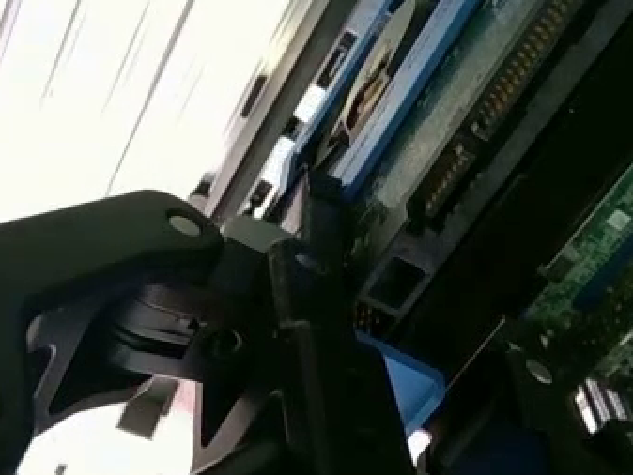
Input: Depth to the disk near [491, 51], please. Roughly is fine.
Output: Somewhere near 5 in.
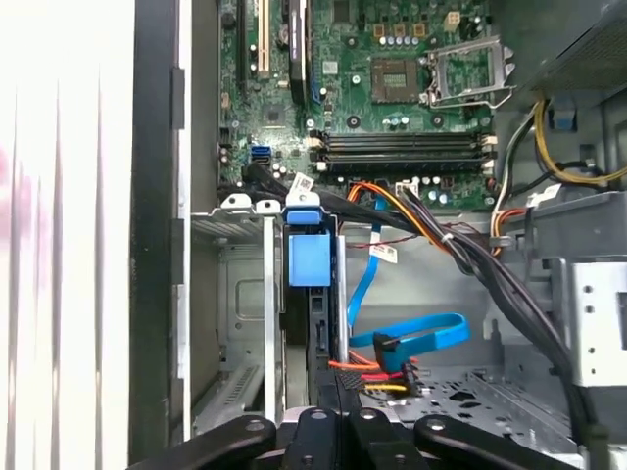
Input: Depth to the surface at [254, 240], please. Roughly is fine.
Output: Somewhere near 13 in.
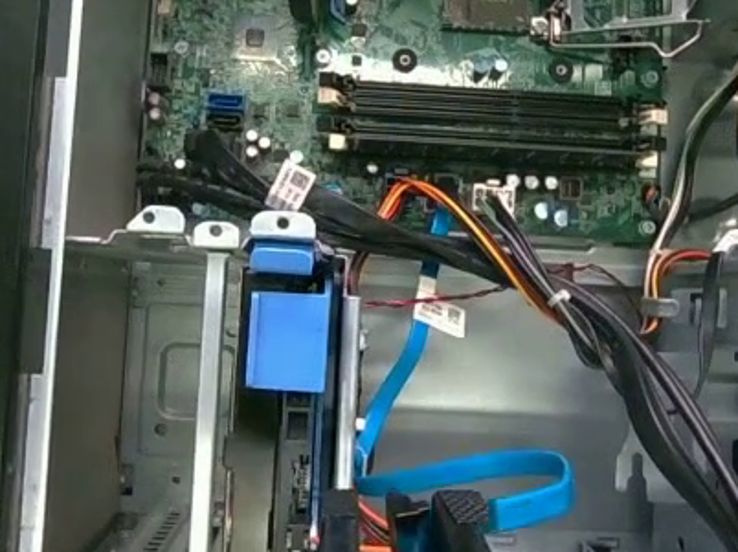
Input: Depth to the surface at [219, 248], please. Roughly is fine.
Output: Somewhere near 8 in.
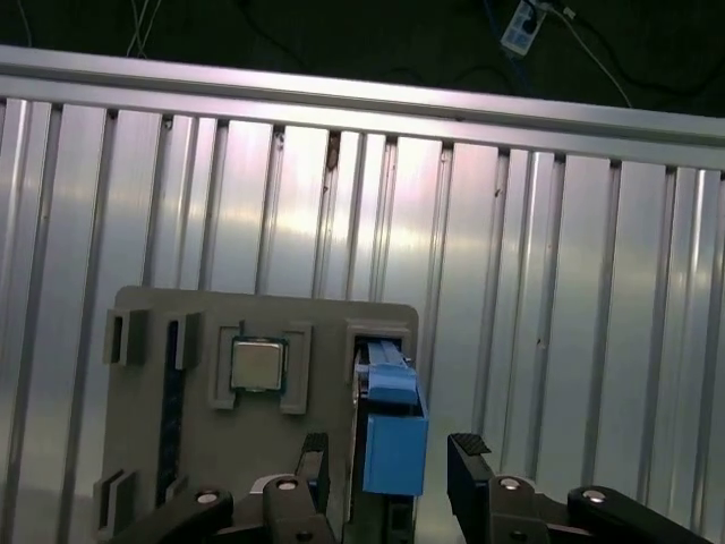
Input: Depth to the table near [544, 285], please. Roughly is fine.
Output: Somewhere near 12 in.
